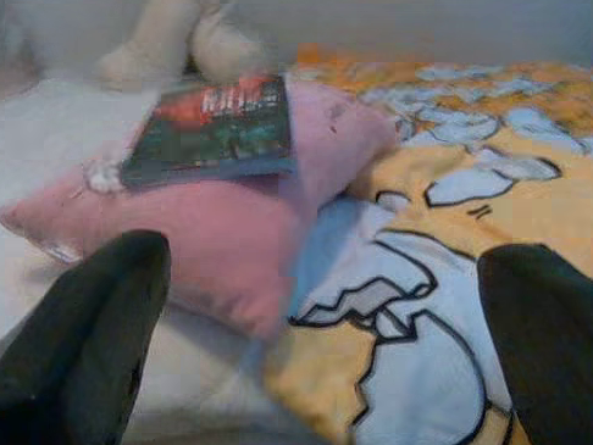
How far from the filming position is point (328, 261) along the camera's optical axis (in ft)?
1.508

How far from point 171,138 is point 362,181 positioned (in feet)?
0.780

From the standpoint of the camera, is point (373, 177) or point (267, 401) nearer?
point (267, 401)

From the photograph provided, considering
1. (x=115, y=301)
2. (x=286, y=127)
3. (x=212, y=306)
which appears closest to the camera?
(x=115, y=301)

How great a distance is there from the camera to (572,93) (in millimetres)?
1043

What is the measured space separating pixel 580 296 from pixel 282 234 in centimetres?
32.3

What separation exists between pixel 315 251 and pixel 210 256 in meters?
0.137

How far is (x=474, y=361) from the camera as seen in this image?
370 mm

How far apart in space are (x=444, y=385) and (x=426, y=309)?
6.0 centimetres

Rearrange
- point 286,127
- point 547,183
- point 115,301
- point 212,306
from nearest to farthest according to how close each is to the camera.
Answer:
point 115,301, point 212,306, point 286,127, point 547,183

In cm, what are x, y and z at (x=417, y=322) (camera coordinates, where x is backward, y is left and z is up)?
(-38.9, -9.4, -7.8)

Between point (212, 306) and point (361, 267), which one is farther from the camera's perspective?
point (361, 267)

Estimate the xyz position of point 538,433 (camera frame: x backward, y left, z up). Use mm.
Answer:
(-82, -39, -34)

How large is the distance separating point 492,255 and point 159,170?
33.8 centimetres

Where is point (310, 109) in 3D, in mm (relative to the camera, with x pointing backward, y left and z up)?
(-526, -15, 119)

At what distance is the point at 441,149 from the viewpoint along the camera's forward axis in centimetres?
65.3

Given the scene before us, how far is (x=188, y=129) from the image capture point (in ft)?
1.507

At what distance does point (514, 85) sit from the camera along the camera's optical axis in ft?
3.778

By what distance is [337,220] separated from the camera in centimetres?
54.2

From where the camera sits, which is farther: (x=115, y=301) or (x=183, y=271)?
(x=183, y=271)

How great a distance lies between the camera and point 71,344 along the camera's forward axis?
6.2cm

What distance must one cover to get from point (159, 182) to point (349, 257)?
181mm

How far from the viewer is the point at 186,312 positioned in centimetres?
41.3
